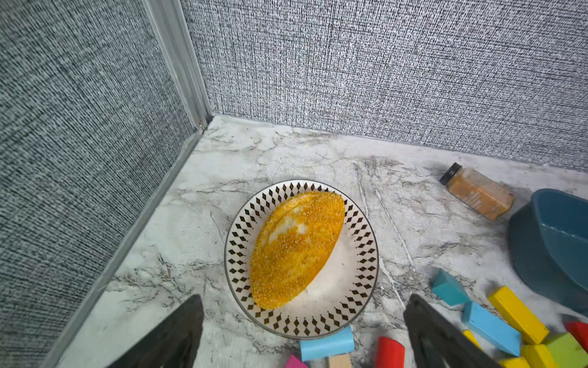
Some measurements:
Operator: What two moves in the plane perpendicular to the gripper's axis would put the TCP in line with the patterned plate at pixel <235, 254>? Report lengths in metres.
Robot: Left: 0.085 m, then down: 0.107 m
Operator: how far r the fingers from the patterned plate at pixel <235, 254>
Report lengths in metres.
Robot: Around 0.195 m
